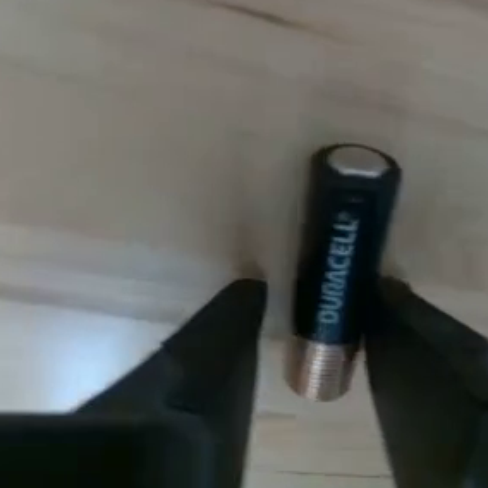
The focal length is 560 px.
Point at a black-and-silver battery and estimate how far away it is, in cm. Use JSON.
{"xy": [354, 170], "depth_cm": 7.9}
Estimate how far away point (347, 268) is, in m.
0.09
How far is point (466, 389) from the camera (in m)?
0.06
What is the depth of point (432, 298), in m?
0.10
